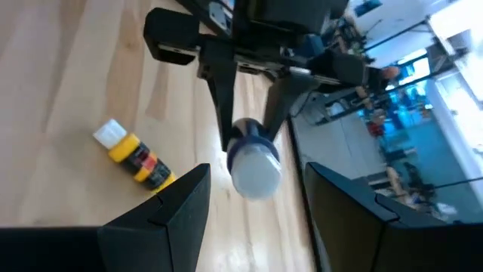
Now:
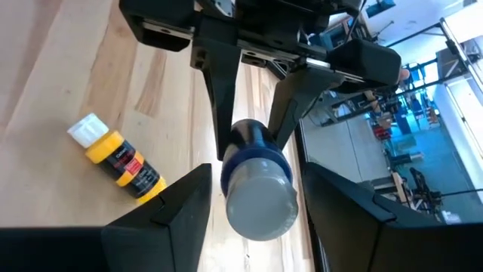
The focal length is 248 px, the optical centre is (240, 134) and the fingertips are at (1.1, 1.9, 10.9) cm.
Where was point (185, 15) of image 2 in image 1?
[194, 39]
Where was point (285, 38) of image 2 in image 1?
[271, 52]
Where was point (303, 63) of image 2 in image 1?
[287, 71]
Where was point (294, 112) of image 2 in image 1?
[283, 110]
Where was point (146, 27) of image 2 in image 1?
[162, 48]
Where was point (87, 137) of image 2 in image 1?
[110, 139]
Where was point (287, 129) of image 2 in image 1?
[277, 124]
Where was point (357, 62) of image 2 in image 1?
[330, 68]
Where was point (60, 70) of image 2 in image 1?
[83, 83]
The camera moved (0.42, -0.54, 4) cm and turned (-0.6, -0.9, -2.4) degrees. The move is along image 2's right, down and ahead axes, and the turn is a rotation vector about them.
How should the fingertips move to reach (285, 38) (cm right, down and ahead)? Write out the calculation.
In image 1: (271, 52)
Lens distortion: small, but the point shifts too little to triangulate reliably
Depth ≈ 16.1 cm
Right of the camera = (x - centre x) × depth / focal length = (285 - 240) × 16.1 / 248 = 2.9 cm
Down from the camera = (y - centre y) × depth / focal length = (38 - 134) × 16.1 / 248 = -6.2 cm
From the fingertips = (right, down, depth) - fingertips = (2.9, -6.2, 16.1) - (1.1, 1.9, 10.9) = (1.8, -8.1, 5.2) cm
Between the fingers? no
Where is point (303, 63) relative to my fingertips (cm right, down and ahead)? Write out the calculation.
In image 1: (287, 71)
Lens distortion: small
Without the rotation = (287, 71) rotated by (0.6, 0.9, 2.4) degrees = (294, 70)
Disparity in x = 294 - 303 = -9 px, too small to triangulate
Depth ≈ 17.4 cm
Right of the camera = (x - centre x) × depth / focal length = (303 - 240) × 17.4 / 248 = 4.4 cm
Down from the camera = (y - centre y) × depth / focal length = (63 - 134) × 17.4 / 248 = -5.0 cm
From the fingertips = (right, down, depth) - fingertips = (4.4, -5.0, 17.4) - (1.1, 1.9, 10.9) = (3.3, -6.9, 6.5) cm
Between the fingers? no
